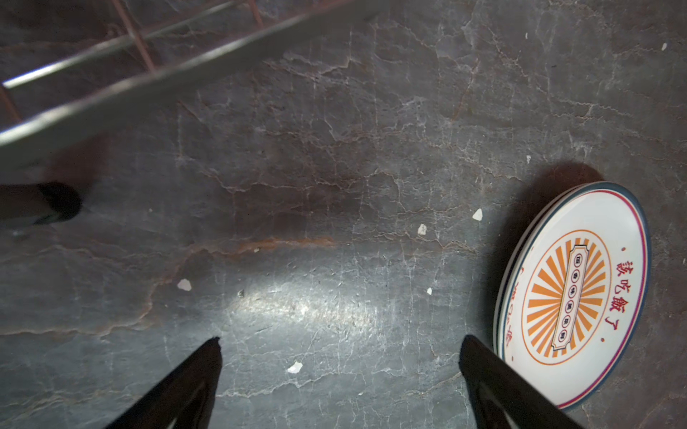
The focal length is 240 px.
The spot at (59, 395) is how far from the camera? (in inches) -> 4.5 in
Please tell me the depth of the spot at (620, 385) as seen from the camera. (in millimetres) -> 277 mm
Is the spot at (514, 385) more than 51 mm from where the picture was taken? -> yes
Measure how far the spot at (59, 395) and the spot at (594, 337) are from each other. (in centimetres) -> 38.4 cm
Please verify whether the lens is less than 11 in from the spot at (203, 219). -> yes
